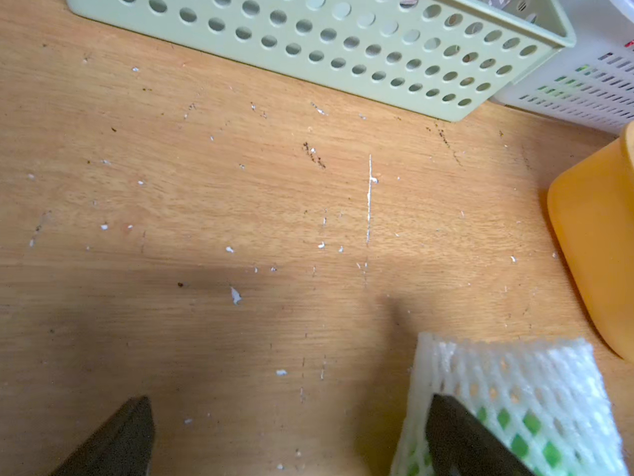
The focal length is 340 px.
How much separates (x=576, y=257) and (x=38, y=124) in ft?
1.111

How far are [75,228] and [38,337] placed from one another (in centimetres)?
4.2

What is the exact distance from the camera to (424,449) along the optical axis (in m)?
0.130

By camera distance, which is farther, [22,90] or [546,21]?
[546,21]

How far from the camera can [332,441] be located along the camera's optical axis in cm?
15.6

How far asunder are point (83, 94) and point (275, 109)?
0.336 ft

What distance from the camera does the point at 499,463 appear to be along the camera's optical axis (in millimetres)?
69

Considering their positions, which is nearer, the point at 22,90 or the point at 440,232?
the point at 22,90

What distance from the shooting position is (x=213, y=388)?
14.0cm

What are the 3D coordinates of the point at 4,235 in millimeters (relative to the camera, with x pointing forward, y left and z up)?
(121, 124, 1)

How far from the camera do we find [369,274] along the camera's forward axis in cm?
19.5

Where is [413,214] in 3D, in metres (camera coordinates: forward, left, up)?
(0.225, -0.061, 0.014)

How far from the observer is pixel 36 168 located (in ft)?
0.438

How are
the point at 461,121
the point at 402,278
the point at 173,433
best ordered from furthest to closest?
the point at 461,121 → the point at 402,278 → the point at 173,433

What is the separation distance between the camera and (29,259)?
4.84 inches

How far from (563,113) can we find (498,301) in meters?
0.197

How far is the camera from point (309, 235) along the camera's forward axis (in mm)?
185
